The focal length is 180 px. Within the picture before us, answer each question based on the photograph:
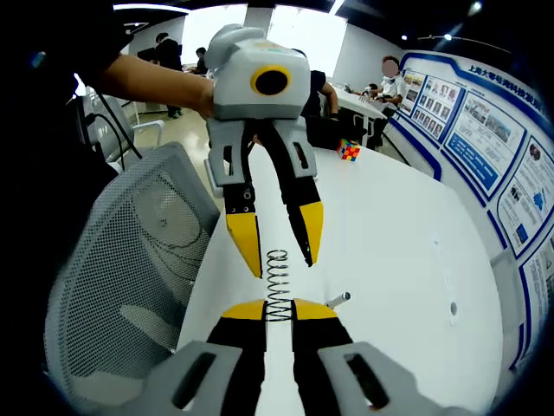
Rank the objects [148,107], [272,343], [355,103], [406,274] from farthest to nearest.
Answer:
[148,107]
[355,103]
[406,274]
[272,343]

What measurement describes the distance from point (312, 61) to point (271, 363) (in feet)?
15.730

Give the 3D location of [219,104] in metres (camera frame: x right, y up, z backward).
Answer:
(-0.044, 0.081, -0.111)

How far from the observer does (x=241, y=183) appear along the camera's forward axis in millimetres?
133

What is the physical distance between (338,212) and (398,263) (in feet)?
0.600

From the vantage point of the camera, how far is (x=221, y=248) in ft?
0.967

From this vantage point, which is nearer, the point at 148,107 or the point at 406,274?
the point at 406,274

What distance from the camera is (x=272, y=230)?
33.9 centimetres

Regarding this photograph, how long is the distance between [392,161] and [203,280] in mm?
839

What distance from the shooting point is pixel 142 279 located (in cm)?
19.9

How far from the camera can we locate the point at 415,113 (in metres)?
2.341

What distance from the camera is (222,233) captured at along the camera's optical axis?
0.315m

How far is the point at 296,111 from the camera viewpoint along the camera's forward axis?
0.452 feet

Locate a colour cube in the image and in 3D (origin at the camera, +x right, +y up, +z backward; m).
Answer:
(351, 150), at (0.238, 0.217, -0.556)

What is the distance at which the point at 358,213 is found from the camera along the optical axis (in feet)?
1.352

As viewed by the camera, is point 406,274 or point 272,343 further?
point 406,274

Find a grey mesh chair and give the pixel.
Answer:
(131, 261)

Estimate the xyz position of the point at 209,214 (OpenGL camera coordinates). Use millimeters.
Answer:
(-134, 1, -327)

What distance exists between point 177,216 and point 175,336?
21.2cm
